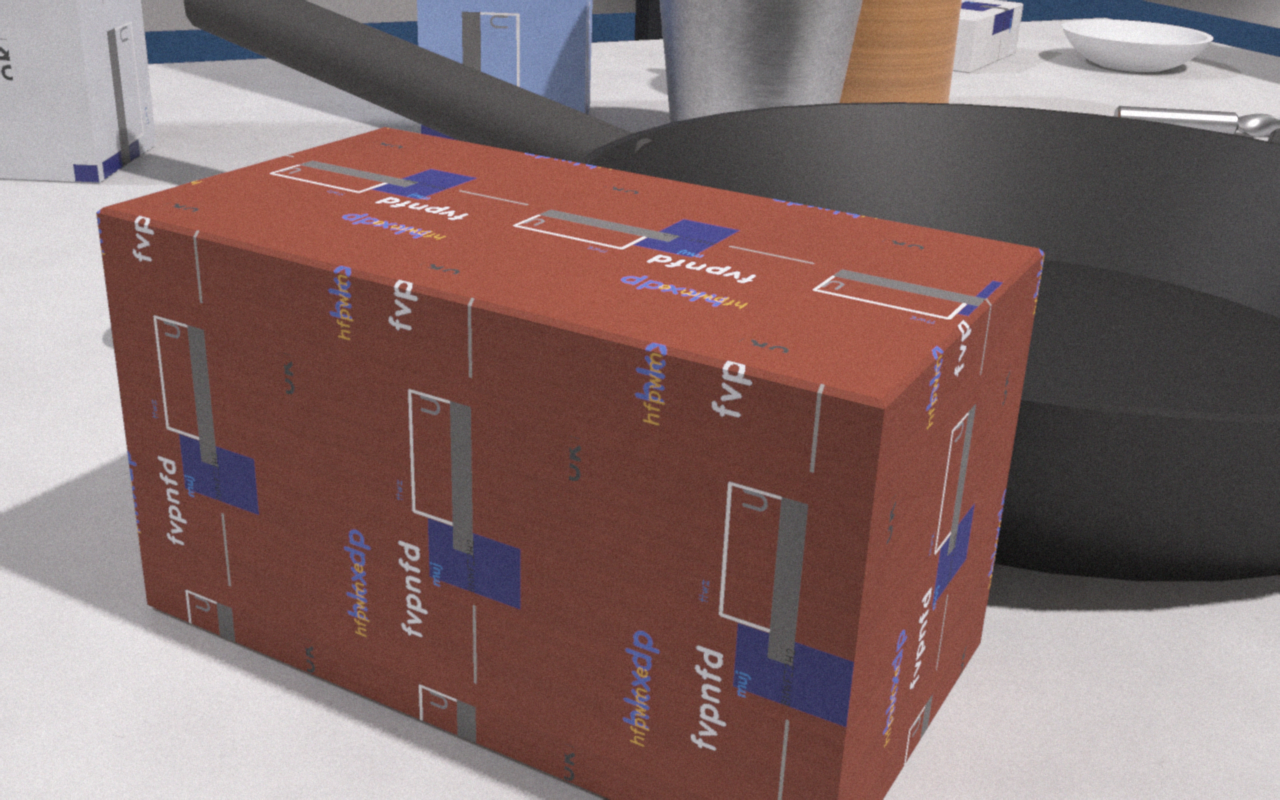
Say whether the bowl at 1135,52 sits closer to the lens than the box at 575,454 does. Yes or no?
Answer:
No
If I drew a straight line from the bowl at 1135,52 to the box at 575,454, how long would it be (inches)?
Answer:
A straight line from the bowl at 1135,52 to the box at 575,454 would be 25.2 inches long.
What distance is there between the point at 974,553 and the point at 661,398 (inches)?
Answer:
The distance separating the point at 974,553 and the point at 661,398 is roughly 2.9 inches.
Estimate the camera's range to the point at 499,536. Report lengths in inches.
Answer:
From where the picture was taken, the point at 499,536 is about 7.6 inches away.
Tell me the distance from the viewpoint to the point at 605,56. Report lengths in inches.
Answer:
Measured from the camera, the point at 605,56 is 29.0 inches away.
Estimate the camera's range to the point at 227,771. Report lengths in inches.
Answer:
The point at 227,771 lies at roughly 8.1 inches from the camera.
